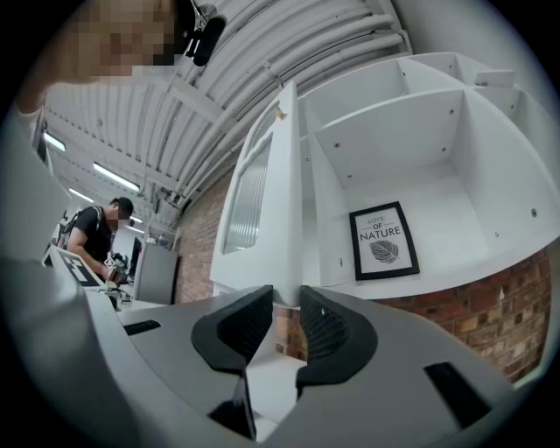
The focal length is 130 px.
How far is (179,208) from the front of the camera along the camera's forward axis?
96.58 inches

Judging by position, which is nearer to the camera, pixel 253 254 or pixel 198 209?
pixel 253 254

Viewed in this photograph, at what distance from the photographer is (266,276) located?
0.124m

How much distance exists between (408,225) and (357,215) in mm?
142

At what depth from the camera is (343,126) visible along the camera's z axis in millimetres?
235

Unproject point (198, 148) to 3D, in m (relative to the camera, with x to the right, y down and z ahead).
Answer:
(-0.975, -0.829, 1.208)

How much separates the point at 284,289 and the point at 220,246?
8.01 inches

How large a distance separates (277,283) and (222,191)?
1.500 m

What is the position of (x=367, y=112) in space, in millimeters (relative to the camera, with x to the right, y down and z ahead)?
(166, -223, 195)

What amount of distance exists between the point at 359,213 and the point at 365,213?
1.9 cm

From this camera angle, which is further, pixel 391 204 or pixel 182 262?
pixel 182 262

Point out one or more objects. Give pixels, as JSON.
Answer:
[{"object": "person", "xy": [97, 236]}]

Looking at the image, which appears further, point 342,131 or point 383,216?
point 383,216

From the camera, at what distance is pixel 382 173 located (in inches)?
13.13

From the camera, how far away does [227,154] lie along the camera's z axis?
1316 mm

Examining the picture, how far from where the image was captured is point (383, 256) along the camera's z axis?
10.84 inches

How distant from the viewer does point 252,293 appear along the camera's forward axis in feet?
0.305

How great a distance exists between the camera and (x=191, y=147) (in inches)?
62.14
